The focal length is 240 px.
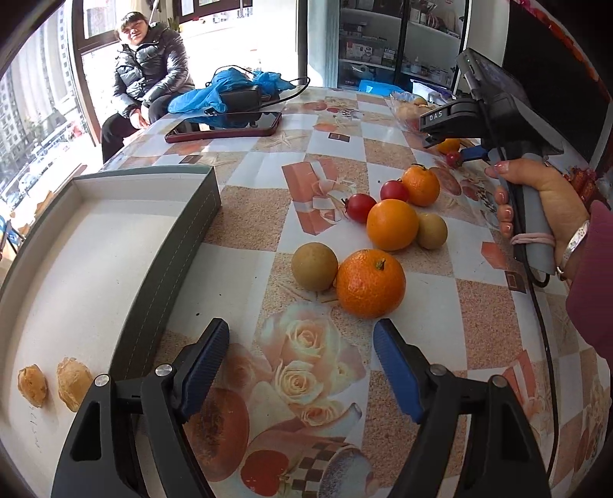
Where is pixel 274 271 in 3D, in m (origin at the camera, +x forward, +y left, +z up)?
(0.142, 0.016, -0.006)

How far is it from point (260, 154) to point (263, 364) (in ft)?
0.658

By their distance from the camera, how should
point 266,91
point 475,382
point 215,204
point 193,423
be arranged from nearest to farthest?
1. point 475,382
2. point 193,423
3. point 215,204
4. point 266,91

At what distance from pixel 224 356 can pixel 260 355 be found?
0.019 m

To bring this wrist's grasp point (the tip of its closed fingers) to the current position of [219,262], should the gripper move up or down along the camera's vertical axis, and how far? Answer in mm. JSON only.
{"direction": "up", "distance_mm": 34}

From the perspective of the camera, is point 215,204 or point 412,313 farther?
point 215,204

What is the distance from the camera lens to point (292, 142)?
242 mm

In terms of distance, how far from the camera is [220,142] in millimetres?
249

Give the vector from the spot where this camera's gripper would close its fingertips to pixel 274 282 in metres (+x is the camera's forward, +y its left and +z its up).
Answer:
(0.007, 0.015, 0.022)

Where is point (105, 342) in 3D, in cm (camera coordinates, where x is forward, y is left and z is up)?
(10.3, 12.3, -5.1)

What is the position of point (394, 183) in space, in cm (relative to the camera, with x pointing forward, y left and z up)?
(16.9, -7.4, 6.2)

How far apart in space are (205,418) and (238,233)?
0.397 ft

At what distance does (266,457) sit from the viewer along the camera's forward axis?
8.1 centimetres

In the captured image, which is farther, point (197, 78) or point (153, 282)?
point (197, 78)

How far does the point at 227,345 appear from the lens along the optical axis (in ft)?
0.363

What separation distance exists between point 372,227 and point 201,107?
0.367m

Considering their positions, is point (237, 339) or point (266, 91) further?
point (266, 91)

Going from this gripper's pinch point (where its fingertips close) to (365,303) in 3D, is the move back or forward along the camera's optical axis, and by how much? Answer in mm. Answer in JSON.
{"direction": "back", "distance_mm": 23}

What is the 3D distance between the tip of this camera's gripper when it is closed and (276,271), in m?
0.034

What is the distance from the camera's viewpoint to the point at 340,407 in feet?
0.318

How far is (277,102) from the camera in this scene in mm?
308

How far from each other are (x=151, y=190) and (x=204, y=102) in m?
0.242

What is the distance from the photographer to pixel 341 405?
0.097 m

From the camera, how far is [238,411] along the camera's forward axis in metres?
0.094

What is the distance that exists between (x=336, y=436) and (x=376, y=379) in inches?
1.40

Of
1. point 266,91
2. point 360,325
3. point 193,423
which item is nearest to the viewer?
point 193,423

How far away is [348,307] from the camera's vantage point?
11.4cm
